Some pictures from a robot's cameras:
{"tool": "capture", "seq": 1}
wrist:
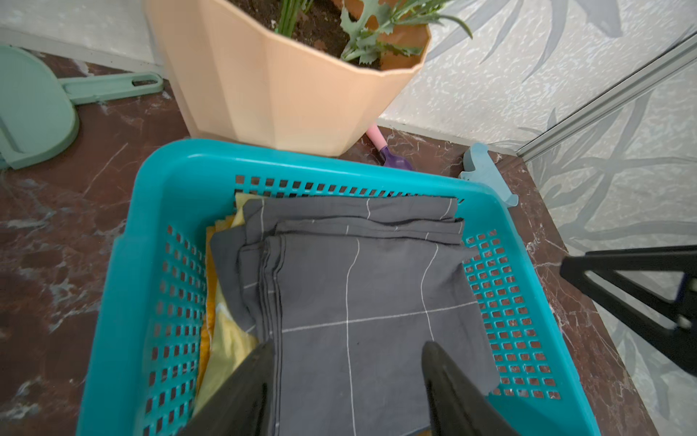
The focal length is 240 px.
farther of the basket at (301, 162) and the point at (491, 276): the point at (491, 276)
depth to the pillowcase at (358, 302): 0.219 metres
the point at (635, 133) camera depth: 0.512 metres
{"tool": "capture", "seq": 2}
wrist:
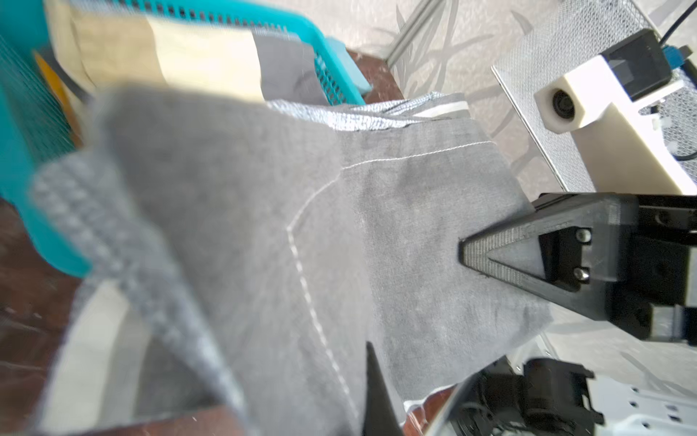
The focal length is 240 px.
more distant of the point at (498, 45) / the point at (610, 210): the point at (498, 45)
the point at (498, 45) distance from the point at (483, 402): 0.706 metres
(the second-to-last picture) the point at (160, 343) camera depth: 0.132 metres
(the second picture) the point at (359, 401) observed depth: 0.065 metres
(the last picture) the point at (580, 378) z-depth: 0.326 metres
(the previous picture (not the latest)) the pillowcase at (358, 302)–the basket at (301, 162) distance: 0.124 metres
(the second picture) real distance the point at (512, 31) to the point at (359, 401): 0.764 metres
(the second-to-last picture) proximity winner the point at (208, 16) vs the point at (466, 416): the point at (466, 416)
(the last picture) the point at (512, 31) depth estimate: 0.560 metres
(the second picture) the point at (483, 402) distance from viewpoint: 0.393 metres
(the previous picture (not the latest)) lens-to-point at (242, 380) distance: 0.074 metres
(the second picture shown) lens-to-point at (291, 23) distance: 0.364 metres
